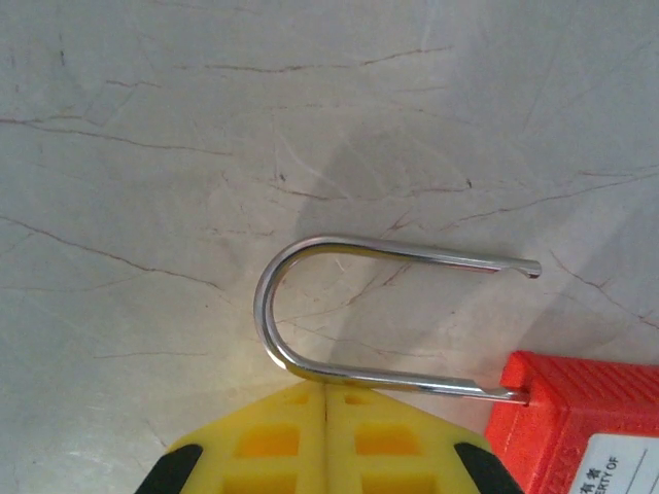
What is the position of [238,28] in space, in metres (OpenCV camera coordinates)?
(-0.015, -0.038, 0.070)

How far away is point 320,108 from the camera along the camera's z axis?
0.075m

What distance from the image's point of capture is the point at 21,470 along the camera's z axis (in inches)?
3.69

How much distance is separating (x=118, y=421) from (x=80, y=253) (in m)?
0.040

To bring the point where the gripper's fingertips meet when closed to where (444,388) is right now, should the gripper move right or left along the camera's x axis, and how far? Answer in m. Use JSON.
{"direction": "right", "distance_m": 0.027}

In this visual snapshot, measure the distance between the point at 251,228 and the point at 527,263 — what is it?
0.194 feet

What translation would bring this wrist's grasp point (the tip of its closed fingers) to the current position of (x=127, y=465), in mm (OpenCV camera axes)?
(-48, 17, 3)

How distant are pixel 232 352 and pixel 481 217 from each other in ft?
0.198

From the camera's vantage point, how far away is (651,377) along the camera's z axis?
0.298 ft

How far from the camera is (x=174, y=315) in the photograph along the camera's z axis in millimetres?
85

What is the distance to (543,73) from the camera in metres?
0.076

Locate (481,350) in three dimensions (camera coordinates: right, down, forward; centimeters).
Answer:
(3.6, 2.3, 9.3)

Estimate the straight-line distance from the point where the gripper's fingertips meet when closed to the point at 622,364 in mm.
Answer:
70

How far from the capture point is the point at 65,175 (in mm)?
75

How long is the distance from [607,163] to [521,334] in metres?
0.041

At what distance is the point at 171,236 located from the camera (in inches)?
3.14

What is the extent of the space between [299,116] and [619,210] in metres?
0.070

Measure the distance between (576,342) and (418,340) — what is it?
3.8 cm

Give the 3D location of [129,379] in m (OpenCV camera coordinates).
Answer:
(-0.043, 0.029, 0.089)

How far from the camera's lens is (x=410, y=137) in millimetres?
77

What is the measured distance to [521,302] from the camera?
0.294 feet
